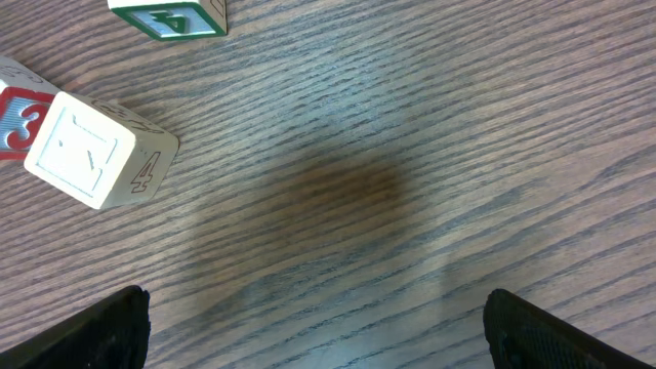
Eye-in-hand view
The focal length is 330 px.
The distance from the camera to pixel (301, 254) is 13.9 cm.
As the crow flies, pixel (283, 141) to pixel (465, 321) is 10.6 cm.
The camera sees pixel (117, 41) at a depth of 13.7 cm.
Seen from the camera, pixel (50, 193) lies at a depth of 14.3 cm.
